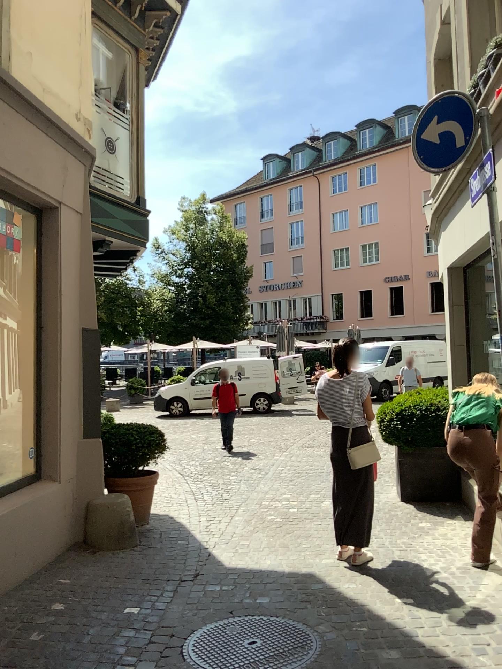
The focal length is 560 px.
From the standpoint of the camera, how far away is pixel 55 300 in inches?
181

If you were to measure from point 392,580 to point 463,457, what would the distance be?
3.27ft

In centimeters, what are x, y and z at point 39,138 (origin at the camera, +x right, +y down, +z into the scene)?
(-164, -150, 429)

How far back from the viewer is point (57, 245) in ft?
15.1

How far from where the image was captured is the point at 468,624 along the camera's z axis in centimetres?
299

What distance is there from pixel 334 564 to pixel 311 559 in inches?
7.9

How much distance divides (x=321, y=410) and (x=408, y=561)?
125cm

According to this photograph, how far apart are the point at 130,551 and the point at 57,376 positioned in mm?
1544

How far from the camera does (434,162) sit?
400 cm

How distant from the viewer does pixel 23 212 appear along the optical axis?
14.4 ft

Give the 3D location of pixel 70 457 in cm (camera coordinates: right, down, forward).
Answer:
(-152, 105, 465)

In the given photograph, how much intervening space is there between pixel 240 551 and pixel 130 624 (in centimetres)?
138

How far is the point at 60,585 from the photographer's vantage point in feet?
12.6

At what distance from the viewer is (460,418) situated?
4004mm

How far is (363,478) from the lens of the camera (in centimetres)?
424

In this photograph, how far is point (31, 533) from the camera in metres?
4.00

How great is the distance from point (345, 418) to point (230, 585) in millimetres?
1447

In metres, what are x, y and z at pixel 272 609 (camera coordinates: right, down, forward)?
(0.12, 1.65, 3.32)
